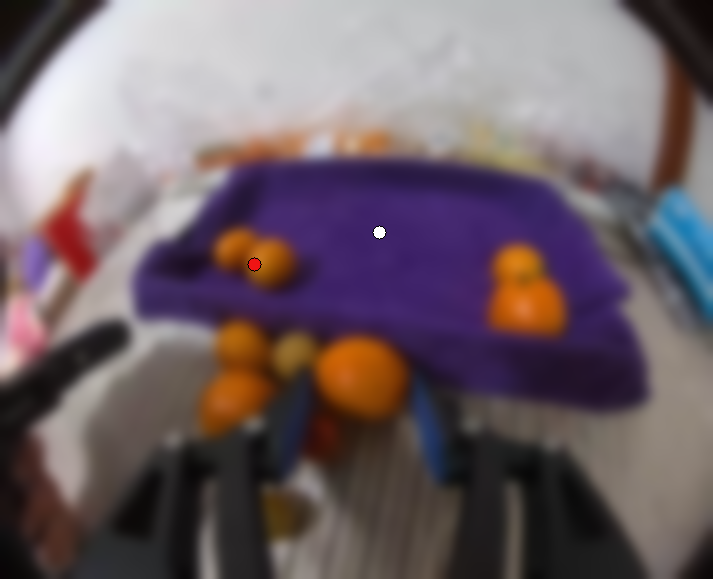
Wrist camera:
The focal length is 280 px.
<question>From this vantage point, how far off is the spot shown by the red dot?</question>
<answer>0.17 m</answer>
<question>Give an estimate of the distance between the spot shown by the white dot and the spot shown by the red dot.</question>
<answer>0.10 m</answer>
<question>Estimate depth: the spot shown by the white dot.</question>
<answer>0.22 m</answer>
